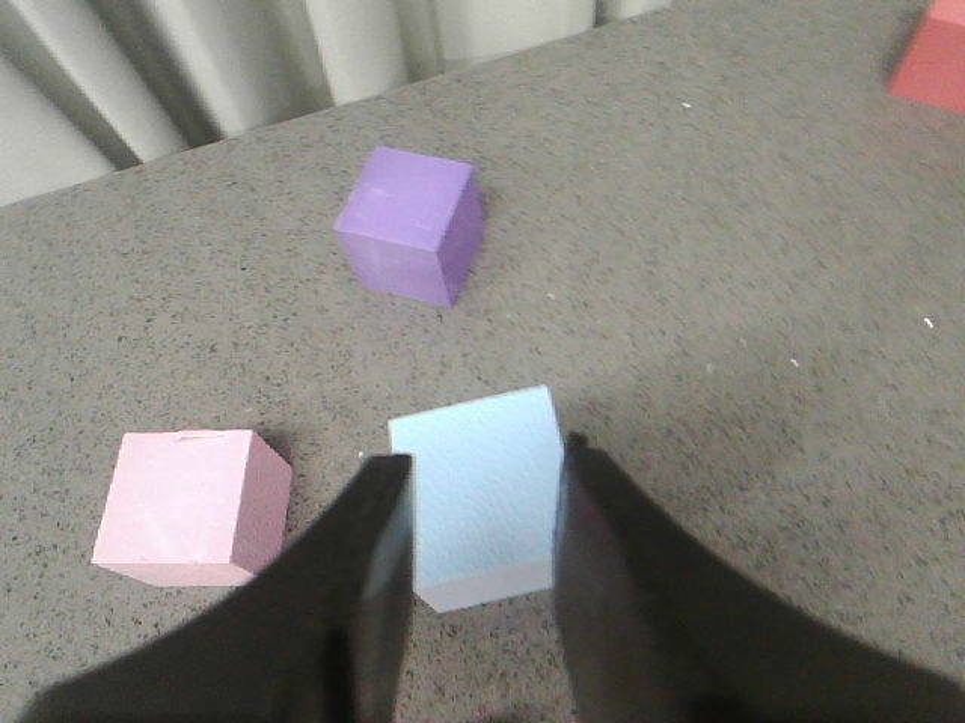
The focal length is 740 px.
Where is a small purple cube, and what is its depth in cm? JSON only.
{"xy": [410, 225], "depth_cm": 38.5}
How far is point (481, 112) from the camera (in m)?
0.499
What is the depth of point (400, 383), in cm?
40.9
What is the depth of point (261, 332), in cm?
43.4
